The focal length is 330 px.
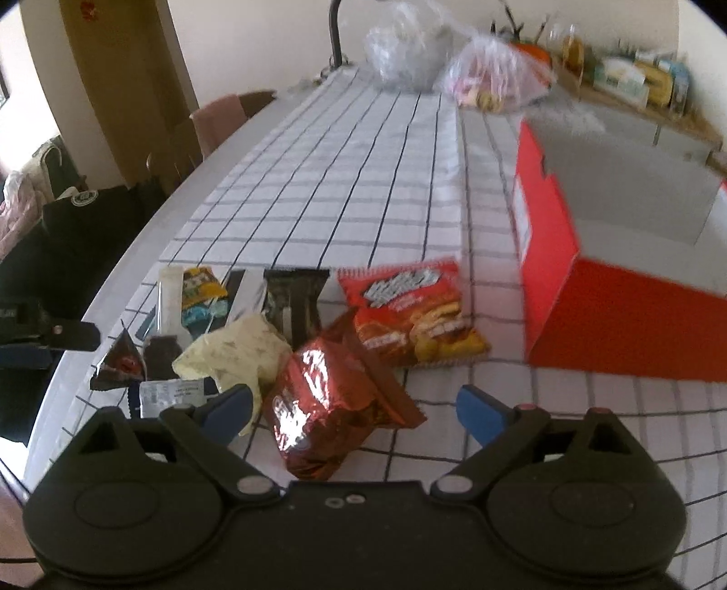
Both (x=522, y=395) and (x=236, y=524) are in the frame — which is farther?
(x=522, y=395)

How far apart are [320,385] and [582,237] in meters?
0.304

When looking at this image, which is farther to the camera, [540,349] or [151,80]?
[151,80]

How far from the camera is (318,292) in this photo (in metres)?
0.265

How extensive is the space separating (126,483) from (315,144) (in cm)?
54.0

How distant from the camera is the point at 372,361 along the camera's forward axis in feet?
0.588

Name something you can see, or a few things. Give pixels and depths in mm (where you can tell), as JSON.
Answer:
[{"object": "shiny red foil bag", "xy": [327, 403], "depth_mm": 163}, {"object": "checked tablecloth", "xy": [363, 181], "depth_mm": 400}, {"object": "open red box", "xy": [613, 253], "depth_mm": 273}, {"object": "lamp stem", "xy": [336, 32], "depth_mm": 718}, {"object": "cluttered sideboard", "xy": [636, 86]}, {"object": "cream packet", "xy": [236, 349], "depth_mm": 197}]

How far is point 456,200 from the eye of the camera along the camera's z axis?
1.141ft

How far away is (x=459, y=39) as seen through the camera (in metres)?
0.522

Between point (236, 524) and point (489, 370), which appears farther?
point (489, 370)

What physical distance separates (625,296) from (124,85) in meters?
2.579

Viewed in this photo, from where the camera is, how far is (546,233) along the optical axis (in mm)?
196

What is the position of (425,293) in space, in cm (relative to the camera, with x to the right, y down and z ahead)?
(4.9, -1.1, 23.9)

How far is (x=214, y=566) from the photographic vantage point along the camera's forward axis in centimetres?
3.5

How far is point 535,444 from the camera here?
0.226ft

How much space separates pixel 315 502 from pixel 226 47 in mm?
1334

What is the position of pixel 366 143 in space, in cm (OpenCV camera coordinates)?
(1.5, -25.2, 47.5)

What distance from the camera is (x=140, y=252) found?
0.384 m
